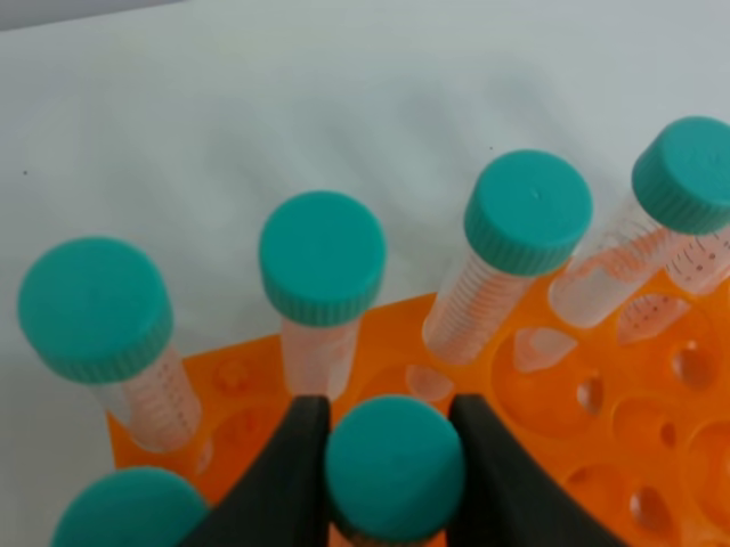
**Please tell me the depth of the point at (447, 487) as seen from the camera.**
The depth is 9.4 centimetres.

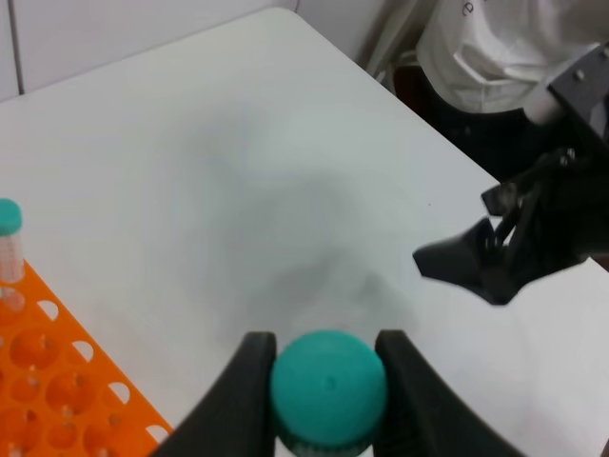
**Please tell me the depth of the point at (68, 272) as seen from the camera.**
The depth is 40.3 centimetres.

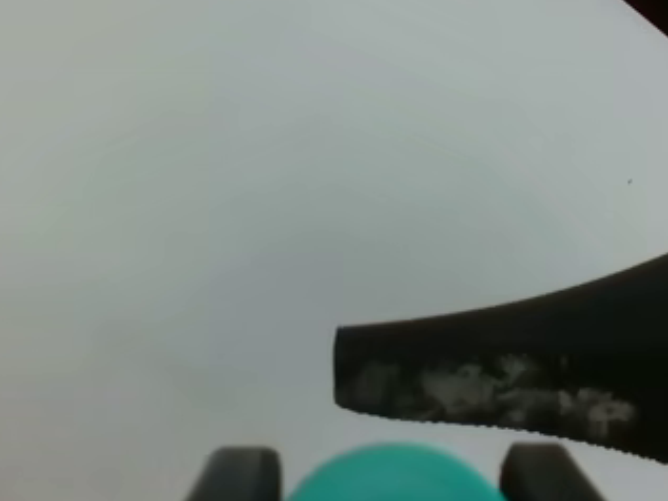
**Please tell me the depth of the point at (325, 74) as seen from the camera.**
The depth is 53.6 centimetres.

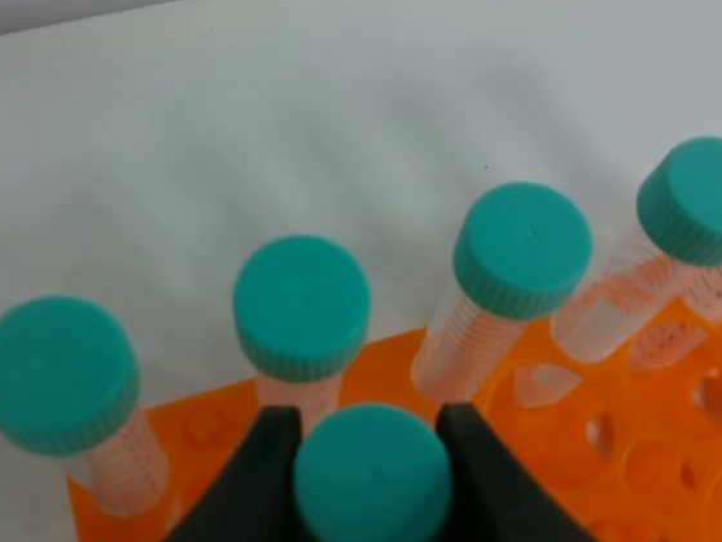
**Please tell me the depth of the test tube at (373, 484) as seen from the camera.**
The depth is 9.6 centimetres.

